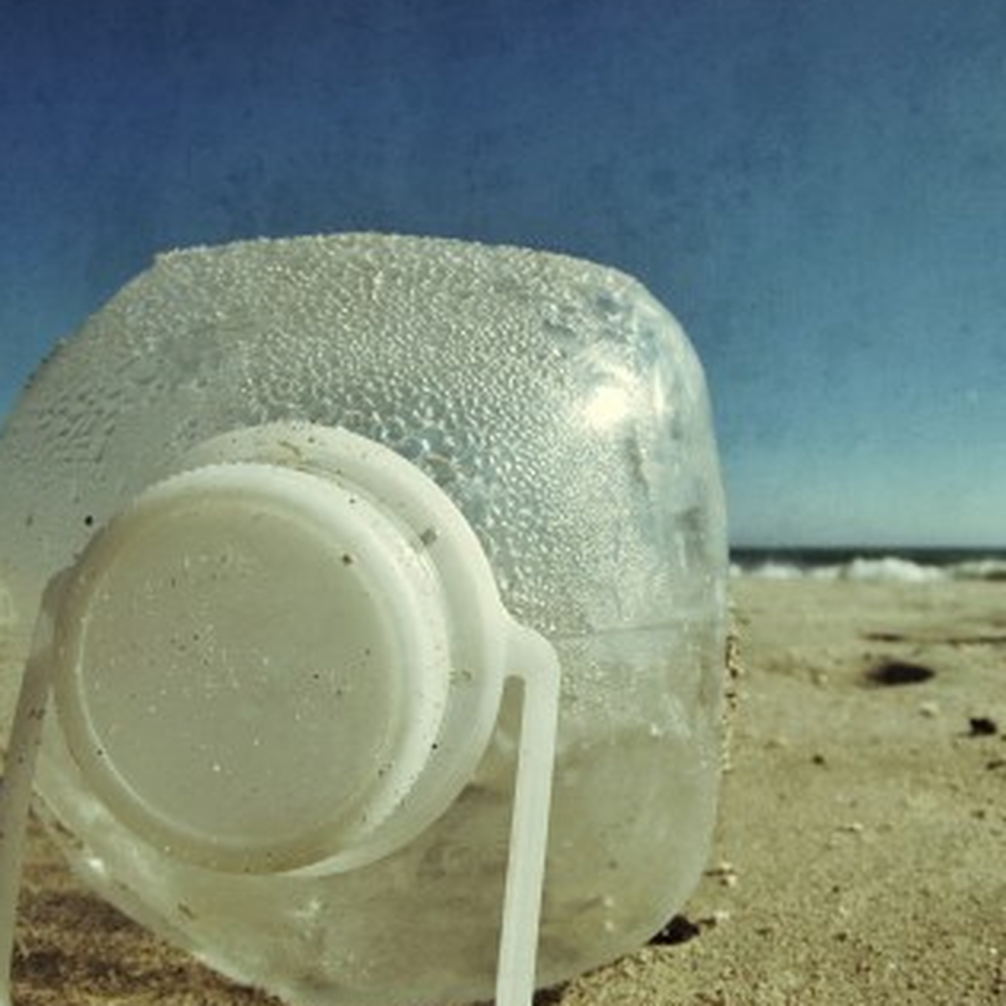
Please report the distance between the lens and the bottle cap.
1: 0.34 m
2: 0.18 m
2
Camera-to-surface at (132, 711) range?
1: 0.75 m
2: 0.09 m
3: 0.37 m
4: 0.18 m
4
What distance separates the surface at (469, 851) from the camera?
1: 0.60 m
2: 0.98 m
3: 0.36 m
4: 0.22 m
4
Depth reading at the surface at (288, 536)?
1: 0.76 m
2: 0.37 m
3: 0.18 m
3
